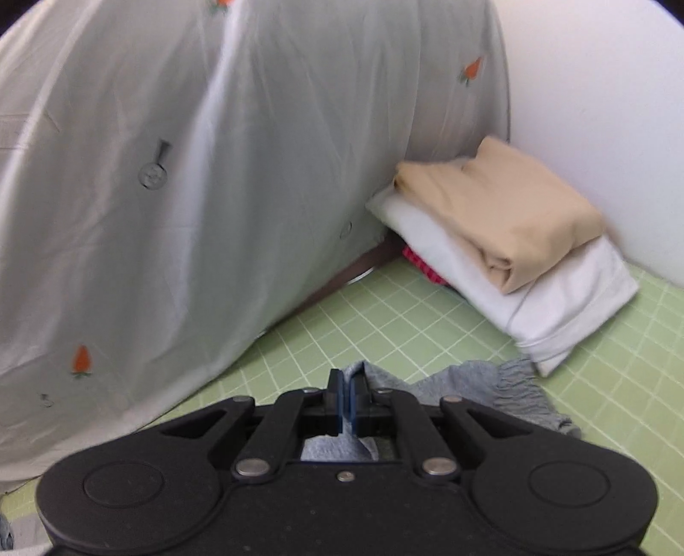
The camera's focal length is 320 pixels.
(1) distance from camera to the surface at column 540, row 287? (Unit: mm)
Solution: 302 millimeters
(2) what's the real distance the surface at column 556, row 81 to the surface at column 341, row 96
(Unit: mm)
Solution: 319 millimeters
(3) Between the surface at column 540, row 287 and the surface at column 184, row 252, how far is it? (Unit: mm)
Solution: 399 millimeters
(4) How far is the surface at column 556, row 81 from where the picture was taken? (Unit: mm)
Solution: 303 millimeters
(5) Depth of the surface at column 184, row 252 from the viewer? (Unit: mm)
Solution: 325 millimeters
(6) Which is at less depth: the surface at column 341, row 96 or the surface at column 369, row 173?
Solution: the surface at column 341, row 96
